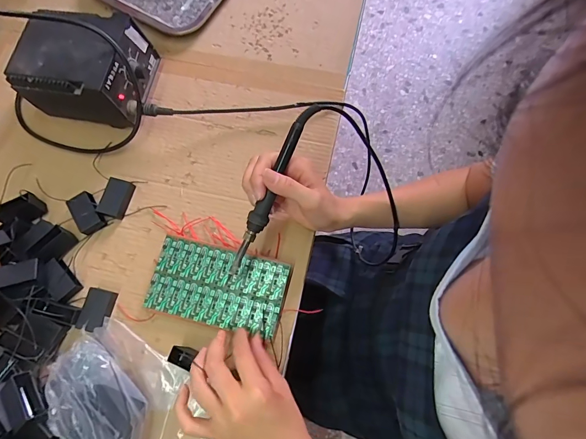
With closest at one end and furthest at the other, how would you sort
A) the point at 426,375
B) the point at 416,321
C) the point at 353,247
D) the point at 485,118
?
the point at 426,375 < the point at 416,321 < the point at 353,247 < the point at 485,118

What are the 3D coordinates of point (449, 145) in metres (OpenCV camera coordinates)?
(0.561, -0.264, 1.289)

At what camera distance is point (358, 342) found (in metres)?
0.539

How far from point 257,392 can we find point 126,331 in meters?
0.184

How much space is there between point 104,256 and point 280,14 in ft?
1.398

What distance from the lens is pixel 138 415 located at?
0.382m

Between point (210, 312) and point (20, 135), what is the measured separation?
0.371 m

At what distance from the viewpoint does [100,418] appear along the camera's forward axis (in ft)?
1.150

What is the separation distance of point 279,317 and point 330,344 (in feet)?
0.643

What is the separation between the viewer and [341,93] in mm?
503

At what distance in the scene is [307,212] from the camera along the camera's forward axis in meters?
0.384

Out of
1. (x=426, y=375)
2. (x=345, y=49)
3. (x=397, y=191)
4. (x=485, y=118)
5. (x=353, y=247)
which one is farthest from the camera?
(x=485, y=118)

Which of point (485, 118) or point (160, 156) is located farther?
point (485, 118)

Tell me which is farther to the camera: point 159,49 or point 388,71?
point 388,71

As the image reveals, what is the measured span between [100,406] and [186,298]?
0.133 metres

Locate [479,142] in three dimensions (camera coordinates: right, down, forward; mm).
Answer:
(666, -275, 1286)

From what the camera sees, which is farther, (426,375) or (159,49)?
(159,49)

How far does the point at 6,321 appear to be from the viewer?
406 mm

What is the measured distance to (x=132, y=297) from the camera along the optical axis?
441 millimetres

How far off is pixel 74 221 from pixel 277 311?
278 mm

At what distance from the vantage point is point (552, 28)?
145.1cm

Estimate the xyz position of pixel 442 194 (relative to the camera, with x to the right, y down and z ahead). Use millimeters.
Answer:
(193, -32, 464)

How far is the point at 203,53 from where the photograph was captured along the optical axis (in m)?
0.527
